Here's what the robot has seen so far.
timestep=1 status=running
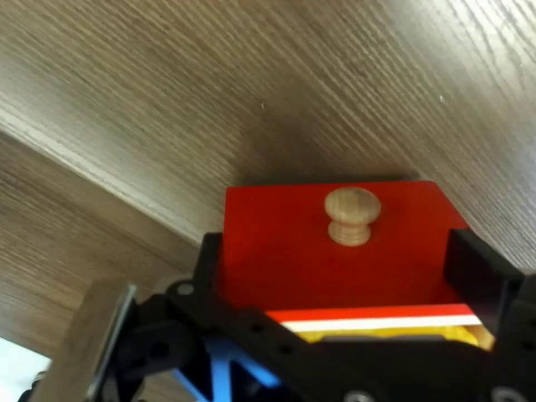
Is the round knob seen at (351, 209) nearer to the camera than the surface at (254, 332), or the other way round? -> The surface at (254, 332).
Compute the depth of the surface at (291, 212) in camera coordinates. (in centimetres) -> 20.1 cm.
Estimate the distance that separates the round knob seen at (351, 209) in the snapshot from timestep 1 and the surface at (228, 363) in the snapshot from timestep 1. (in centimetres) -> 10.2 cm.
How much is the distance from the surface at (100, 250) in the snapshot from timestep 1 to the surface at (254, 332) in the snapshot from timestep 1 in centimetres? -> 20.1 cm.
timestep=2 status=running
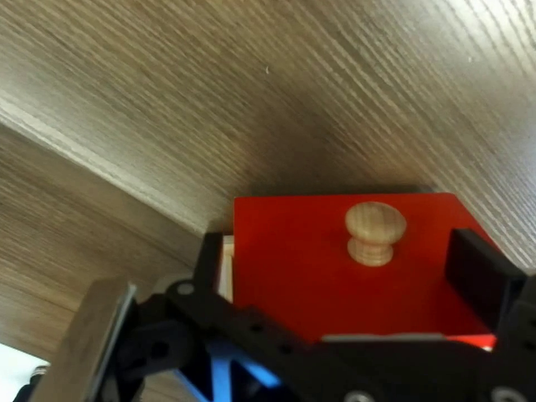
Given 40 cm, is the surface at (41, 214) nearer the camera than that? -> Yes.
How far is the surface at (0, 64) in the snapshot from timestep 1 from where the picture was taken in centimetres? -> 19.7 cm.
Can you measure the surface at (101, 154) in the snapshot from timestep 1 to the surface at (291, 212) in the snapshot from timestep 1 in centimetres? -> 10.9 cm.
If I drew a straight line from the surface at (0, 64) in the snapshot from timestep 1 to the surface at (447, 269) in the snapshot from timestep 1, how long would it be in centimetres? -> 22.2 cm.
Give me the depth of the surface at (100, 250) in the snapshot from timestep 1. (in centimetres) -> 26.1 cm.
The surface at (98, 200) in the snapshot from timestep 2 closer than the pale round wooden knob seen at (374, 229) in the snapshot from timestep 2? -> No.
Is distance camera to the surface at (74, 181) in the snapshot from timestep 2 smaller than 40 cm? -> Yes.
